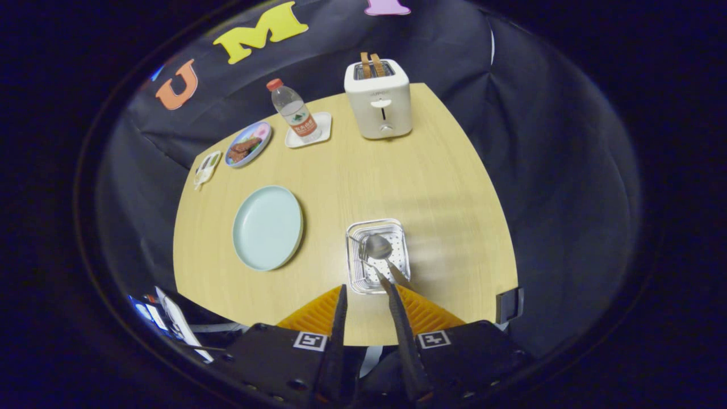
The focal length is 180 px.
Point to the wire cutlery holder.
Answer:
[397,228]

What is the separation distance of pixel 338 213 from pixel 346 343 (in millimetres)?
298

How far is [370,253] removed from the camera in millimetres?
287

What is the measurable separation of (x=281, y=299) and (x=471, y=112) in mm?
1101

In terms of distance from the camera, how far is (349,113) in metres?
0.478

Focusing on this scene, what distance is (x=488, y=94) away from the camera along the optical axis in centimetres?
50.7

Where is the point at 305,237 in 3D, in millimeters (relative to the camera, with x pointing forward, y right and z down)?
(349, -126, 65)

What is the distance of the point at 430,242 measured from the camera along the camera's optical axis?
12.01 inches

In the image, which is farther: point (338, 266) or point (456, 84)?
point (456, 84)

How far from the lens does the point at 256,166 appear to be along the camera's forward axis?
0.467m

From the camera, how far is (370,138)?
405 mm

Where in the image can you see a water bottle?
(294, 112)

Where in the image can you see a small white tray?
(207, 167)

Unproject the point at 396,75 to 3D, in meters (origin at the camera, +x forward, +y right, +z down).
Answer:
(0.261, 0.055, -0.302)

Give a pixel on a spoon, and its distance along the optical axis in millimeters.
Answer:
(379, 246), 276 millimeters

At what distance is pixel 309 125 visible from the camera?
1.284 feet

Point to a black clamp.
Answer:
[509,304]

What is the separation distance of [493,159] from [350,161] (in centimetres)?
70.4

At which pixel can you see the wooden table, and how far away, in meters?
[443, 187], 0.345 meters

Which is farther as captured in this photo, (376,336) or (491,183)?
(491,183)

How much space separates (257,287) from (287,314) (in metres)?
0.099

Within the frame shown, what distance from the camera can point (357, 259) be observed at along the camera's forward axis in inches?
12.30

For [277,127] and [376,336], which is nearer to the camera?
[376,336]
